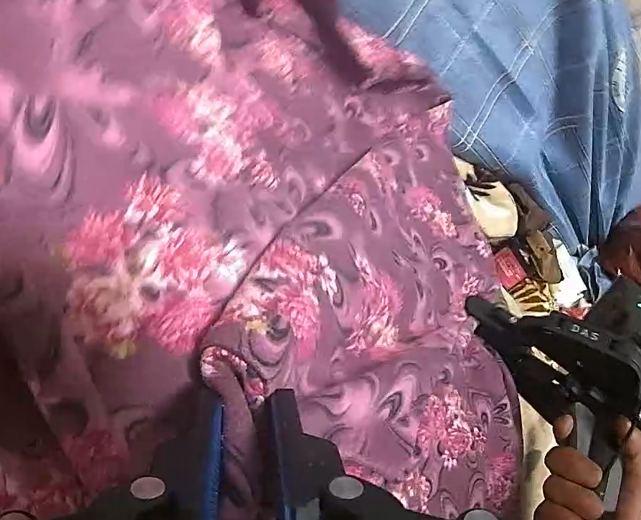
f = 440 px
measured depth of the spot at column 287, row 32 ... 11 inches
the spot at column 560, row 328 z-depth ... 11 inches
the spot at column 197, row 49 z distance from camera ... 8 inches
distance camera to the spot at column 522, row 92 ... 19 inches
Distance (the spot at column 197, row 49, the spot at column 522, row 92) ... 17 inches
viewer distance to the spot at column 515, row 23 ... 16 inches
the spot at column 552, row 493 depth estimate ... 10 inches
